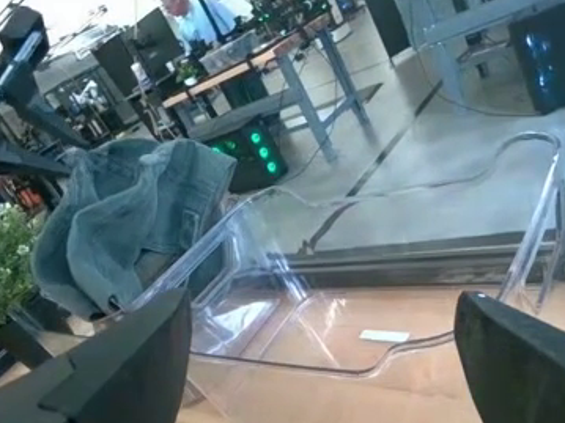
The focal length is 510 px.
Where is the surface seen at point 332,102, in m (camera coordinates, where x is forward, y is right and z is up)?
(3.671, 0.355, 0.763)

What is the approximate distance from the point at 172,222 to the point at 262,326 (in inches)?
5.00

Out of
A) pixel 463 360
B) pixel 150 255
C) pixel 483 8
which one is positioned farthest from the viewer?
pixel 483 8

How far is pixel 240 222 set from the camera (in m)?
0.43

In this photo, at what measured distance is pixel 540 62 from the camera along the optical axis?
2619 mm

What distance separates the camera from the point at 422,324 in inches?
14.11

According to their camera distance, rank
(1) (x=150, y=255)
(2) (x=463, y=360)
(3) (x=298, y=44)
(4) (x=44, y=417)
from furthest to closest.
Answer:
(3) (x=298, y=44), (1) (x=150, y=255), (2) (x=463, y=360), (4) (x=44, y=417)

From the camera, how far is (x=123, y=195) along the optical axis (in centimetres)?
37.6

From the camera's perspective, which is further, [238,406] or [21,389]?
[238,406]

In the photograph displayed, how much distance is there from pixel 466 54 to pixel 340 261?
302.8 cm

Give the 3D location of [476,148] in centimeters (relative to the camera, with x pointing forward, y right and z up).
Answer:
(268.4, 100.5, 32.4)

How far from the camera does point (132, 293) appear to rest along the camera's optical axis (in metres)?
0.37

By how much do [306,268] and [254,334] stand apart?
0.07 meters

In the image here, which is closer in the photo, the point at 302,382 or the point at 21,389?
the point at 21,389

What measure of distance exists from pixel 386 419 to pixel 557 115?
8.904ft

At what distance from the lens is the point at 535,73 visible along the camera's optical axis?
104.51 inches

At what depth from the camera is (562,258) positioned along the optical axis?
0.28 m

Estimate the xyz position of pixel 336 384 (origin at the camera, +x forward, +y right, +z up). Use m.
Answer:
(0.248, 0.026, -0.085)

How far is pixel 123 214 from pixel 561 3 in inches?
107.28

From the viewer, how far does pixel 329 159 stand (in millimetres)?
3526

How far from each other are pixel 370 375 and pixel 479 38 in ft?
10.44

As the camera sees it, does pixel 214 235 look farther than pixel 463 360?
Yes

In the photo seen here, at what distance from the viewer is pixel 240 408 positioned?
0.33m
